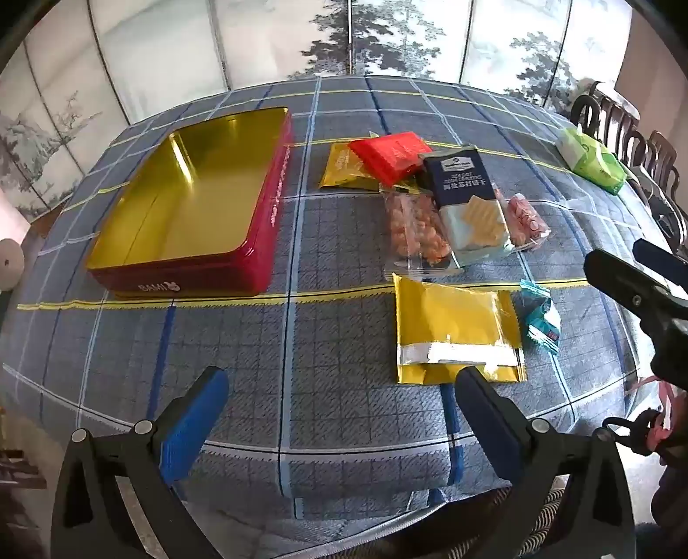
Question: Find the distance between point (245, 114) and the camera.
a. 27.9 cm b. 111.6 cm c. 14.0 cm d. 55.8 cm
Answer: a. 27.9 cm

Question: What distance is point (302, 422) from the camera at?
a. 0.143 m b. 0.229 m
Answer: a. 0.143 m

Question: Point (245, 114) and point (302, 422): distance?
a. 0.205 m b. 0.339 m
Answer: b. 0.339 m

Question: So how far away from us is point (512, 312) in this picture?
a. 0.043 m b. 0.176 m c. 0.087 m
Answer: b. 0.176 m

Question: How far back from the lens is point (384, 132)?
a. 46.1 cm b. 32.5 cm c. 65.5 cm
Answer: b. 32.5 cm

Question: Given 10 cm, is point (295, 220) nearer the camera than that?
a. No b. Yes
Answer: a. No

